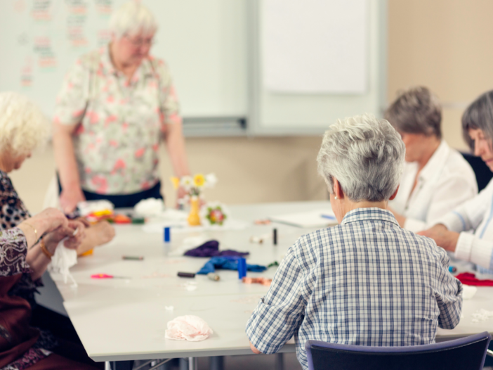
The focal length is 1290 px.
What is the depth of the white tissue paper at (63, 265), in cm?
458.8
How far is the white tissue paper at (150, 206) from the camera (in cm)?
557.0
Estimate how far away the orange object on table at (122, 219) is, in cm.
543.2
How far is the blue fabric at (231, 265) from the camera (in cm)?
464.3
